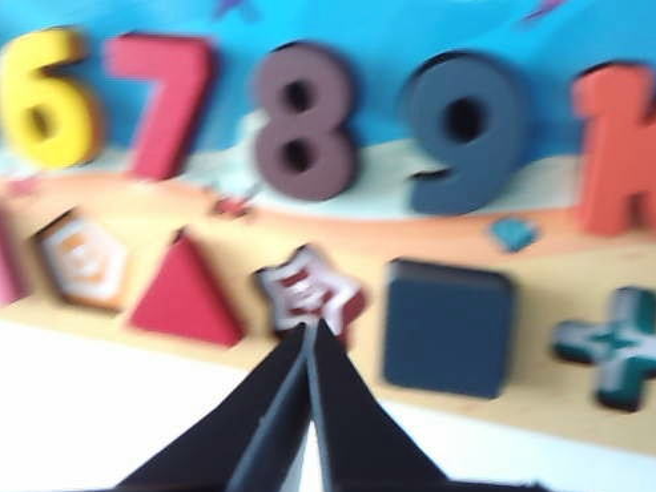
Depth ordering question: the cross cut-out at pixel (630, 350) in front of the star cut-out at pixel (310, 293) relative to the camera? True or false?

True.

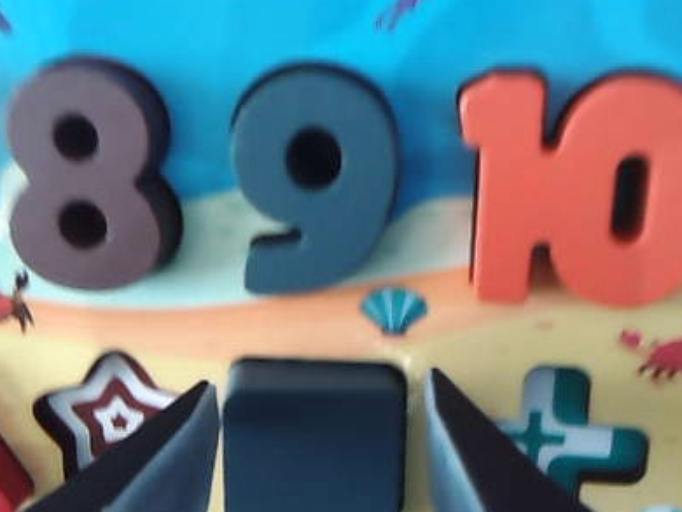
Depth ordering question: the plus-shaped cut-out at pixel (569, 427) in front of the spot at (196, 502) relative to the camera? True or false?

False.

